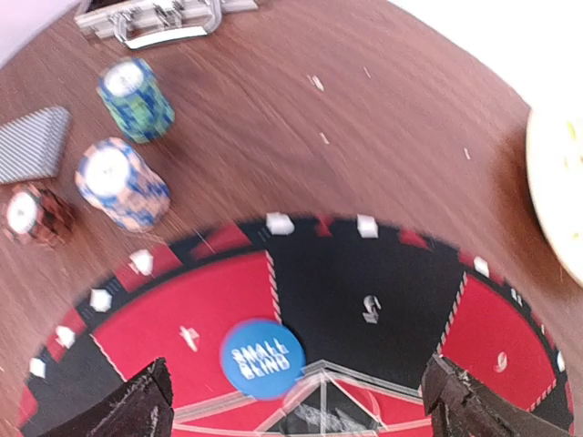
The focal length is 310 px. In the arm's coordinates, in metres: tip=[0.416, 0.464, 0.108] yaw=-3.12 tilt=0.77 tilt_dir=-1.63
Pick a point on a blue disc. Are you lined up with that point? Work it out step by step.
Blue disc: at (261, 354)
Where the gripper would land if lowered straight down: (290, 356)
Gap right in the picture ≈ -0.017 m
Gap up in the picture ≈ 0.001 m
Picture right, in the arm's axes = (cos(yaw), sin(yaw)) = (cos(-3.12), sin(-3.12)) = (-1.000, -0.022)
Picture up, in the arm's axes = (-sin(yaw), cos(yaw)) = (0.022, -1.000)
Move = gap right * picture right + gap up * picture up = -0.017 * (-1.000, -0.022) + 0.001 * (0.022, -1.000) = (0.017, -0.001) m
Goal = tip + move = (0.416, 0.464) + (0.017, -0.001) = (0.433, 0.463) m
Distance to move = sqrt(0.017^2 + (-0.001)^2) = 0.017 m
Lined up (within 0.02 m)? 0.017 < 0.02, so yes
